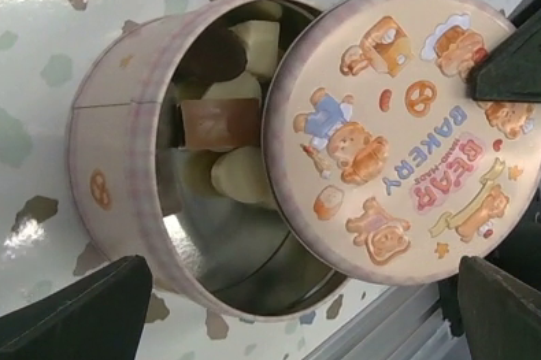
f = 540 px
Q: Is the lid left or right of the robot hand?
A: Right, I think.
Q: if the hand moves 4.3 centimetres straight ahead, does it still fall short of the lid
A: yes
